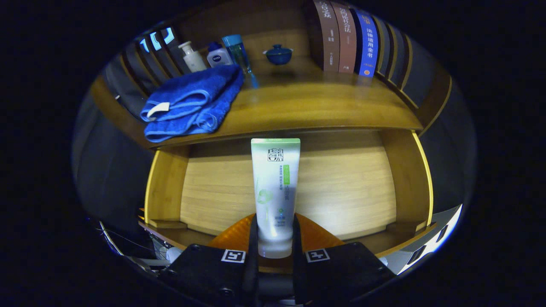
From the viewpoint of this photo, pixel (258, 95) is 0.214 m away.
From the lens, pixel (375, 134) is about 0.274 m away.
The camera is separated from pixel (350, 190) by 0.237 m.
In terms of distance to the camera, between pixel (178, 221) and pixel (218, 96) the larger belongs to pixel (178, 221).
The image puts pixel (374, 210) at a depth of 0.210 m.
